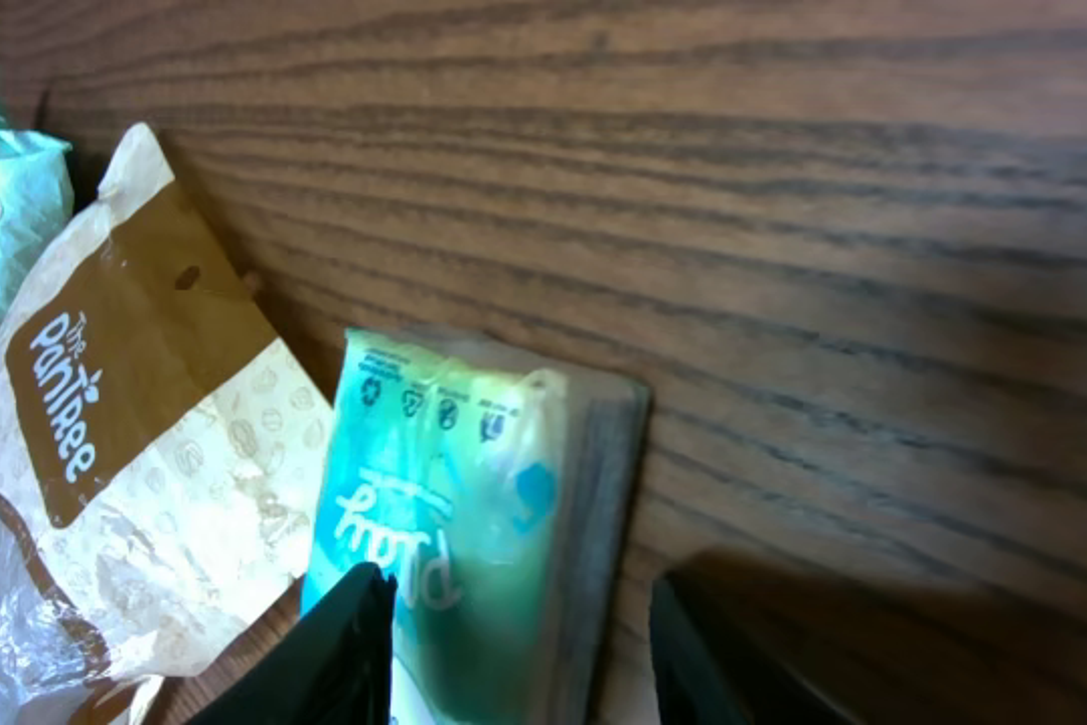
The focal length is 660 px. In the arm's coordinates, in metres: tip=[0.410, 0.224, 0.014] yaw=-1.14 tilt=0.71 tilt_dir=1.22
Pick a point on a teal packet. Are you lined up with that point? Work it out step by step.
Teal packet: at (486, 442)
Spot straight below the gripper: (538, 598)
Offset right in the image ≈ -0.006 m
Offset up in the image ≈ 0.024 m
Image right, in the arm's axes = (cos(yaw), sin(yaw)) = (cos(-1.14), sin(-1.14)) = (0.418, -0.909)
Image up, in the arm's axes = (-sin(yaw), cos(yaw)) = (0.909, 0.418)
Move = offset right · image right + offset up · image up = -0.006 · (0.418, -0.909) + 0.024 · (0.909, 0.418) = (0.019, 0.015) m
Goal = tip + move = (0.410, 0.224) + (0.019, 0.015) = (0.429, 0.239) m
Length of the move = √(0.019² + 0.015²) = 0.024 m
Lined up (within 0.02 m)? 0.024 ≥ 0.02, so no
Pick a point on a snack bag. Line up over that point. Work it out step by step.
Snack bag: at (149, 415)
Spot straight below the gripper: (538, 598)
Offset right in the image ≈ -0.101 m
Offset up in the image ≈ 0.024 m
Image right, in the arm's axes = (cos(yaw), sin(yaw)) = (cos(-1.14), sin(-1.14)) = (0.418, -0.909)
Image up, in the arm's axes = (-sin(yaw), cos(yaw)) = (0.909, 0.418)
Move = offset right · image right + offset up · image up = -0.101 · (0.418, -0.909) + 0.024 · (0.909, 0.418) = (-0.020, 0.102) m
Goal = tip + move = (0.410, 0.224) + (-0.020, 0.102) = (0.390, 0.326) m
Length of the move = √((-0.020)² + 0.102²) = 0.104 m
Lined up before the move (within 0.02 m)? 0.104 ≥ 0.02, so no
